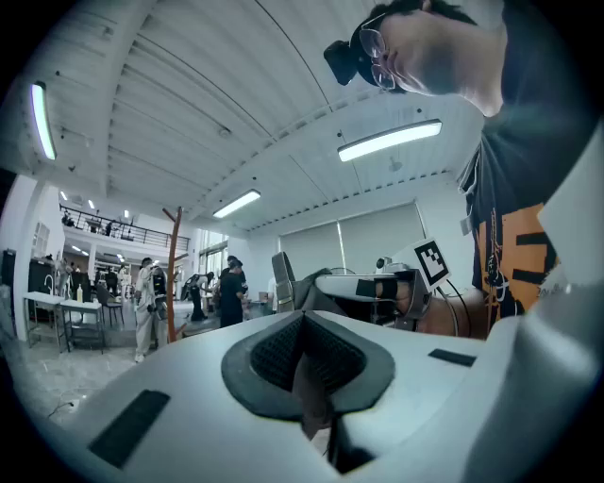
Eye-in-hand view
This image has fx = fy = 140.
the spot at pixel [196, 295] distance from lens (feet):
9.4
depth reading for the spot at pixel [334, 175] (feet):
7.7
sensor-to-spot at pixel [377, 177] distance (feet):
8.0
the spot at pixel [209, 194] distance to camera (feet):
7.9
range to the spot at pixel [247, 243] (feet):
15.0
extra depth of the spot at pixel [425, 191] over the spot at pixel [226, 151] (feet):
2.6
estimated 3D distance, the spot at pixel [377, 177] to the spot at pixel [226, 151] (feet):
8.5
